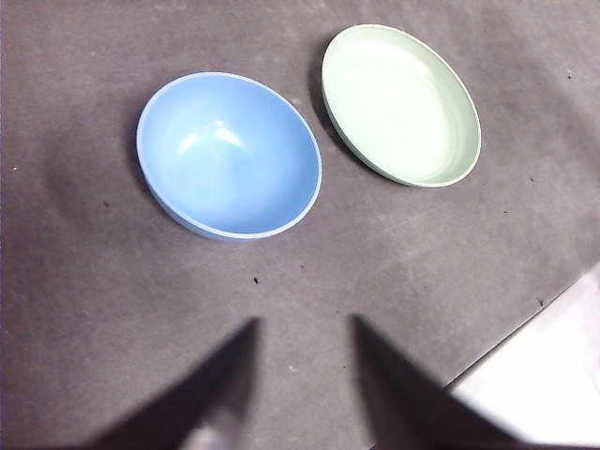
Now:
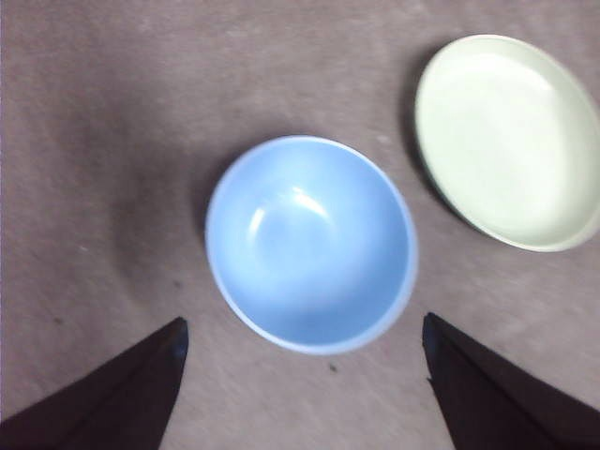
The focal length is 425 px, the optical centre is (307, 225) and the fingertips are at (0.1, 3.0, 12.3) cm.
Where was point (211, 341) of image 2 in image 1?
[141, 255]
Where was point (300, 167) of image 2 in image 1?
[222, 101]
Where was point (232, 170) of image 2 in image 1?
[159, 91]
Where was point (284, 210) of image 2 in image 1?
[208, 140]
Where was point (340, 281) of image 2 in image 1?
[258, 197]
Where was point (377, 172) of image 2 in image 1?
[289, 106]
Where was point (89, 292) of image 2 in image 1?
[20, 207]
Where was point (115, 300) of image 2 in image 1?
[45, 214]
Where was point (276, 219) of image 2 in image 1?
[200, 148]
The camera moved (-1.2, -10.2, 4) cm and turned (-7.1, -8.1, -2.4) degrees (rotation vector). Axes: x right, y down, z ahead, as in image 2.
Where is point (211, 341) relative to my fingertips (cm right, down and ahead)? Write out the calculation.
In image 1: (141, 255)
Lens distortion: small
Without the rotation = (141, 255) rotated by (7.1, 8.1, 2.4) degrees = (207, 197)
Disparity in y = 197 − 341 = -144 px
Pixels from centre = 197 − 225 = -28 px
Depth = (focal length × move down − pixels from centre × move ahead) / disparity = (425 × (-10.2) − (-28) × 4) / (-144) = (-4335 − (-112)) / (-144) = -4223 / (-144) = 29.3 cm
Right of the camera = (x − centre x) × depth / focal length = (211 − 307) × 29.3 / 425 = -6.6 cm
Down from the camera = (y − centre y) × depth / focal length = (341 − 225) × 29.3 / 425 = 8.0 cm
Offset = (right, down, depth) − fingertips = (-6.6, 8.0, 29.3) − (0.1, 3.0, 12.3) = (-6.7, 5.0, 17.0) cm
Would the fingertips close on that exact spot? no
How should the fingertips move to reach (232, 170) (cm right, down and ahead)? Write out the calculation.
In image 1: (159, 91)
Lens distortion: small
Without the rotation = (159, 91) rotated by (7.1, 8.1, 2.4) degrees = (225, 32)
Disparity in y = 32 − 170 = -138 px
Pixels from centre = 32 − 225 = -193 px
Depth = (focal length × move down − pixels from centre × move ahead) / disparity = (425 × (-10.2) − (-193) × 4) / (-138) = (-4335 − (-772)) / (-138) = -3563 / (-138) = 25.8 cm
Right of the camera = (x − centre x) × depth / focal length = (232 − 307) × 25.8 / 425 = -4.6 cm
Down from the camera = (y − centre y) × depth / focal length = (170 − 225) × 25.8 / 425 = -3.3 cm
Offset = (right, down, depth) − fingertips = (-4.6, -3.3, 25.8) − (0.1, 3.0, 12.3) = (-4.7, -6.3, 13.5) cm
Would the fingertips close on that exact spot? no
